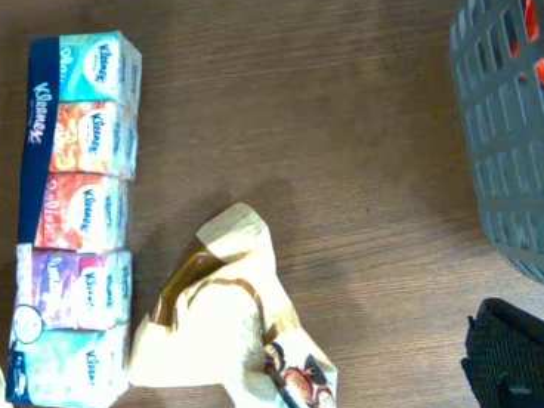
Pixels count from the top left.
best vertical move in the frame to get closer to the beige snack wrapper at <222, 334>: down
The horizontal direction the beige snack wrapper at <222, 334> must move in the image to reach the multicolour tissue pack at <80, 148> is left.
Toward the beige snack wrapper at <222, 334>, the multicolour tissue pack at <80, 148> must move in the image in this vertical direction: down.
